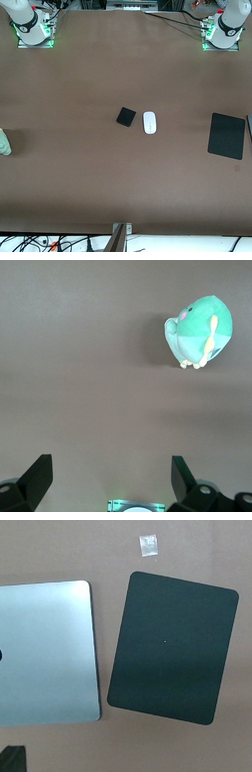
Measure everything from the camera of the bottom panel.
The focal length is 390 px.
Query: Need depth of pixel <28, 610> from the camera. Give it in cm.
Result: 57.8 centimeters
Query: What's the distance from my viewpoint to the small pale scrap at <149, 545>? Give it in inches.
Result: 21.7 inches
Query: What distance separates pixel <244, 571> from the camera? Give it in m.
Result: 0.540 meters
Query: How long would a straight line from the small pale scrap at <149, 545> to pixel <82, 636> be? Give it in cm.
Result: 16.5 centimeters
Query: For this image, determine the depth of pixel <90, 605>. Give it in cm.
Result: 56.5 centimeters
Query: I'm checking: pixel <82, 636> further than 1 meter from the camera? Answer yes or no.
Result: no
